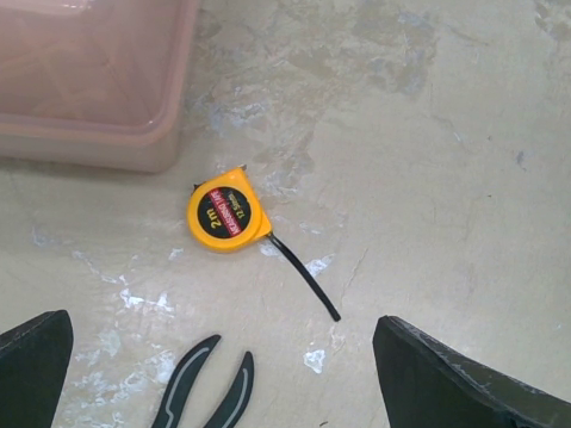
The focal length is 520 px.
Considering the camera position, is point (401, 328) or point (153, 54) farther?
point (153, 54)

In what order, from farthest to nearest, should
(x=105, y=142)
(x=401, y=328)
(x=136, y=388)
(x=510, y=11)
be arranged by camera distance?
(x=510, y=11) → (x=136, y=388) → (x=105, y=142) → (x=401, y=328)

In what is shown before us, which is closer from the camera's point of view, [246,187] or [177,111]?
[177,111]

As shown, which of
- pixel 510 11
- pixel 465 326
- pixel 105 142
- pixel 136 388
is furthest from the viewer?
pixel 510 11

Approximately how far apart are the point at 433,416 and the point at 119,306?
324mm

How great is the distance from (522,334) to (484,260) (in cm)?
6.3

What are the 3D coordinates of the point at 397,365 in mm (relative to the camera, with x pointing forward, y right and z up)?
(126, 27, -37)

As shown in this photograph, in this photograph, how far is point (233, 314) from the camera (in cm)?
39.0

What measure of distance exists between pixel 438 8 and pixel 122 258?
341 mm

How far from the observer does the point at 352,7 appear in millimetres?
456

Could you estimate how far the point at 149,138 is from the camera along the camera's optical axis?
0.300 metres

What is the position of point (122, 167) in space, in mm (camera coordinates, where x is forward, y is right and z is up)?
(388, -126, 35)

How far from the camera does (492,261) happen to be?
0.416m

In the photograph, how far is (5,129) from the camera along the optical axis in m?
0.292

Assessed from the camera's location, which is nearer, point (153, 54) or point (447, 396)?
point (447, 396)

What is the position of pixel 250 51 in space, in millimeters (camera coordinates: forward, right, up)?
(440, -30, 136)

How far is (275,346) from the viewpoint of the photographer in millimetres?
388

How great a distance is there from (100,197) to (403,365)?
0.334m

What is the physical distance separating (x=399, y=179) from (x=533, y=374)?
0.181 metres

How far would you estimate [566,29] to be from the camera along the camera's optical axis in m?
0.468

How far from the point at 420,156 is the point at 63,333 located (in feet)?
1.146

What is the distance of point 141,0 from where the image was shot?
0.246 meters

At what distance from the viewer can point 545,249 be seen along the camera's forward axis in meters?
0.422
